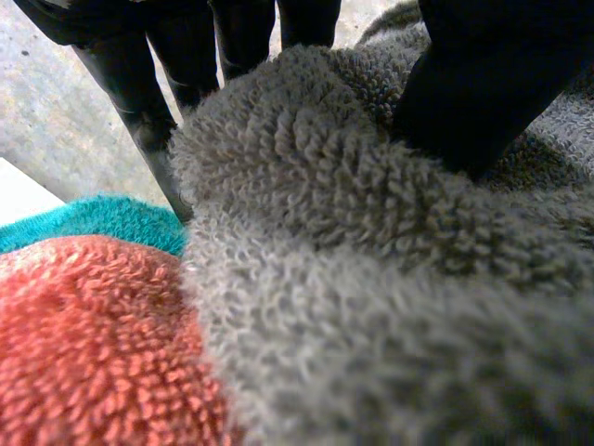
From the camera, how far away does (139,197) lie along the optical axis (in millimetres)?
482

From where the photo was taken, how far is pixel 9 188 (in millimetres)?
450

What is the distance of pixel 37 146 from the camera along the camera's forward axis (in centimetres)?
46.0

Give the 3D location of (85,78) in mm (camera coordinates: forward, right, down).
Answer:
(447, -262, -183)

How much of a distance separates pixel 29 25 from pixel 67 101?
92 mm

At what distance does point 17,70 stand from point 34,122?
0.062 metres

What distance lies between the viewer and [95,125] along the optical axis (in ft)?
1.507

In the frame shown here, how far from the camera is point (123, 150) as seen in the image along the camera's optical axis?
1.536 ft

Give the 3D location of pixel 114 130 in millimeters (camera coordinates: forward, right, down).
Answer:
(462, -234, -122)

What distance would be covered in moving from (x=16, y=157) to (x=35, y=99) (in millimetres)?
78

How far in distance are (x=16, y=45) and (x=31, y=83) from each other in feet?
0.143

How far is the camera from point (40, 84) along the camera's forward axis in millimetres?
445

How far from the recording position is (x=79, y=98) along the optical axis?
45.2 centimetres

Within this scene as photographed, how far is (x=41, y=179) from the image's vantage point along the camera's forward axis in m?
0.469
